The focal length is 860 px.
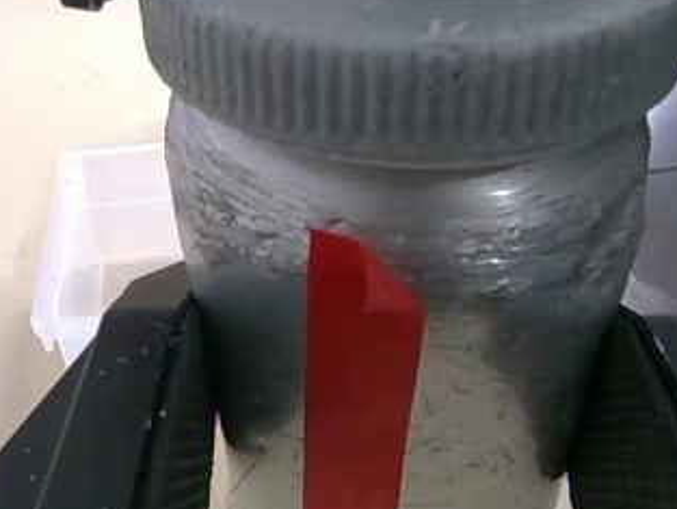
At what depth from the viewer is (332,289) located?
0.068 meters

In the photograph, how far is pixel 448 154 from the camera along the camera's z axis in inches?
2.34

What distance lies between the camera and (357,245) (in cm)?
6.6

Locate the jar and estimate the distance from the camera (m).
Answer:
(409, 425), 0.075 m

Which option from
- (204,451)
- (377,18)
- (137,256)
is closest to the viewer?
(377,18)

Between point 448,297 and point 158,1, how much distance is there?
0.106 feet

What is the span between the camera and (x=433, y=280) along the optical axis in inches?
2.64

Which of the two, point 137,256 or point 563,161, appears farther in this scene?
point 137,256

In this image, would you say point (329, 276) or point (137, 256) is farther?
point (137, 256)

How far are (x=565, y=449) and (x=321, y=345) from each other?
0.103 feet

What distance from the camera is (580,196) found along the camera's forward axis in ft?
0.220

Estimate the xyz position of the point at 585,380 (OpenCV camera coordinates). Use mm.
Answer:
(23, 12, 81)

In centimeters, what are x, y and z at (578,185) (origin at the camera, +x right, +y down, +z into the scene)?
(1.9, -0.5, 6.7)

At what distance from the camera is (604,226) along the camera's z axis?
0.070 m

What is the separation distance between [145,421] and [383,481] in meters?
0.024

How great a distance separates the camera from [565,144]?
0.061 metres

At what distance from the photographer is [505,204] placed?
6.5 centimetres
